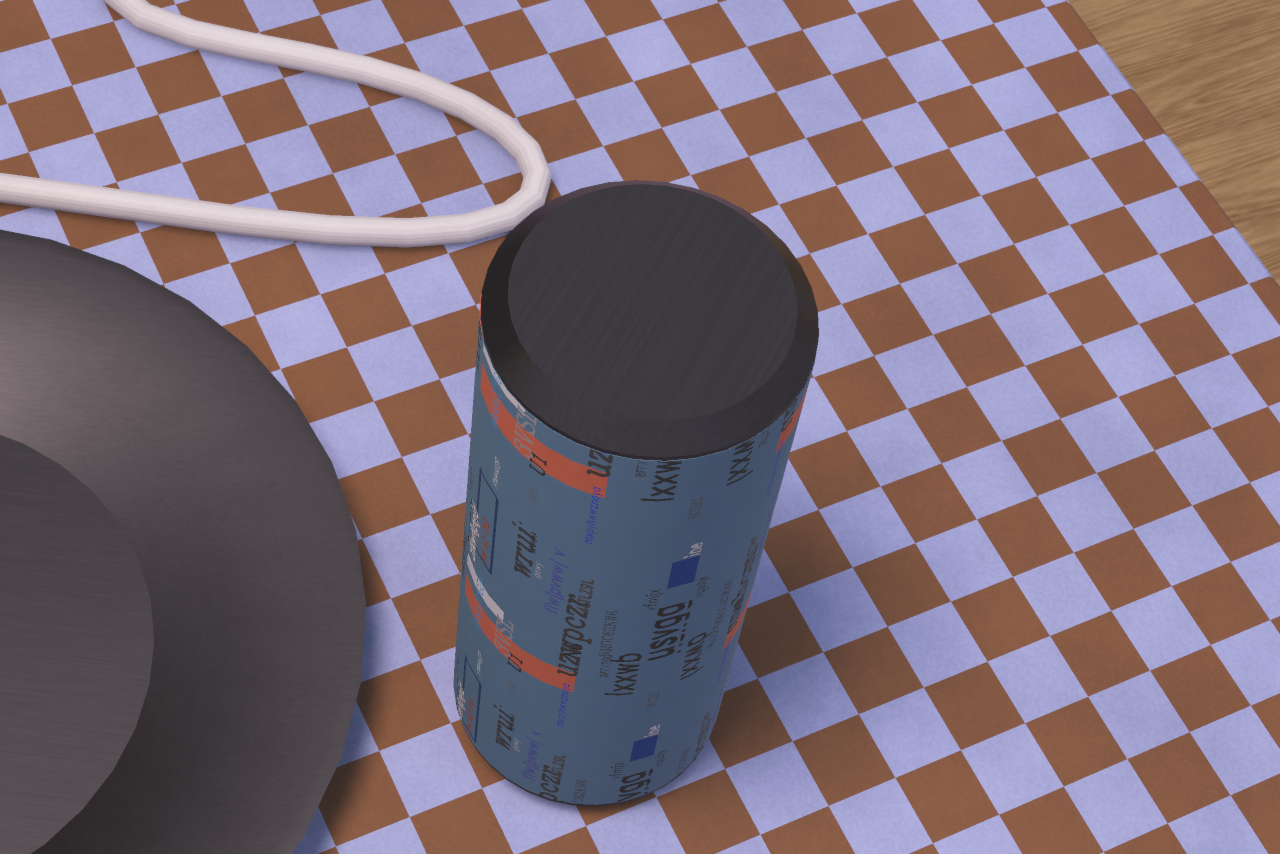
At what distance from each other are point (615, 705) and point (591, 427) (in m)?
0.085

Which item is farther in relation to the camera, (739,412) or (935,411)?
(935,411)

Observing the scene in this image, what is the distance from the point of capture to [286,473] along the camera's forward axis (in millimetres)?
491

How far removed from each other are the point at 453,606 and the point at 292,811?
63mm

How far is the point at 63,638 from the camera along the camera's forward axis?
1.569 feet

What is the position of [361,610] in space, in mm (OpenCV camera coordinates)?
(-54, 36, 474)

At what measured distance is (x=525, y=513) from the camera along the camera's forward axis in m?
0.391

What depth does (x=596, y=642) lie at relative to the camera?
414 millimetres

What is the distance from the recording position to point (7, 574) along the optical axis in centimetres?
48.5

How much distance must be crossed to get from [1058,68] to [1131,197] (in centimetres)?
4.1

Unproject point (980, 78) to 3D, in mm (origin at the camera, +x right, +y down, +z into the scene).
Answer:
(82, -84, 588)

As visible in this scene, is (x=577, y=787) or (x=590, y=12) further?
(x=590, y=12)

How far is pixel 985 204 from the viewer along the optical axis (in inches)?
22.31

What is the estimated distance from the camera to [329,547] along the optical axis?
0.482 meters

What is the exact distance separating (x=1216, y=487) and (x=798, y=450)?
9.2 cm

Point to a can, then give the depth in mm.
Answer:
[622,480], 371 mm

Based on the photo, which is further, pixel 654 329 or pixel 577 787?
pixel 577 787

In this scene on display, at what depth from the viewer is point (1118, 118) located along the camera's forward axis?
585mm
